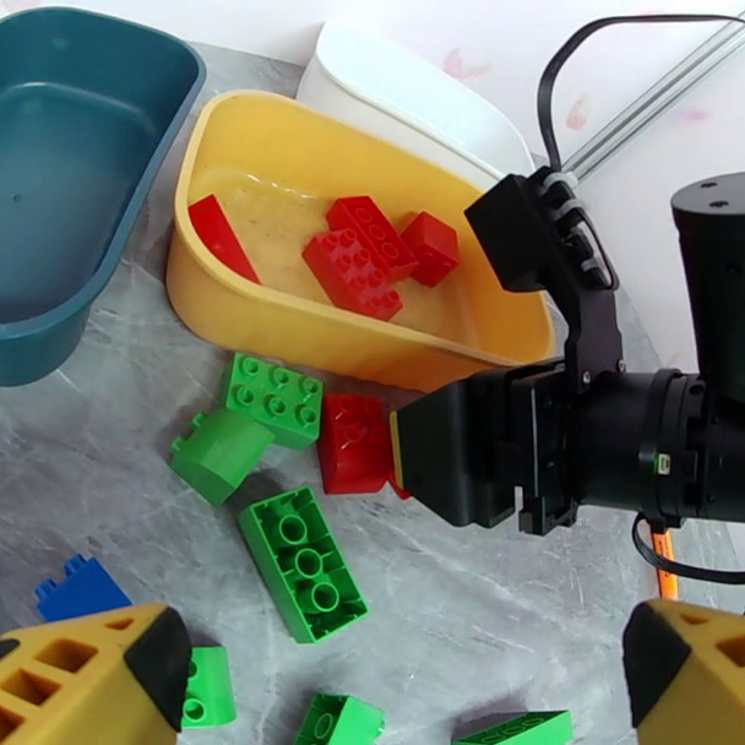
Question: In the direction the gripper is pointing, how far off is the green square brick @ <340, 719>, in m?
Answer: ~0.032 meters

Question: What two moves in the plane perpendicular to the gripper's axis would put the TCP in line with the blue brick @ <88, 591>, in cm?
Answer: left by 11.2 centimeters, then down by 4.2 centimeters

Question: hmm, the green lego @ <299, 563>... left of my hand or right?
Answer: left

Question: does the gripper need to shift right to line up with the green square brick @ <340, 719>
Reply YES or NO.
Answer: NO

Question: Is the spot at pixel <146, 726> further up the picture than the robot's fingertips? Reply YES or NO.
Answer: NO

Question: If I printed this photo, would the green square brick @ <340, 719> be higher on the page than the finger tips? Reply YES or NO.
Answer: NO

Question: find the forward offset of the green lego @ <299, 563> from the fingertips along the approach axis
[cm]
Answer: ~9.8 centimeters

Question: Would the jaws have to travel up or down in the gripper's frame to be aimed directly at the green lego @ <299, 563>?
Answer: down

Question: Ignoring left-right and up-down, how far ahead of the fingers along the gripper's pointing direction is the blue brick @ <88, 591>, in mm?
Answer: ~33 millimeters

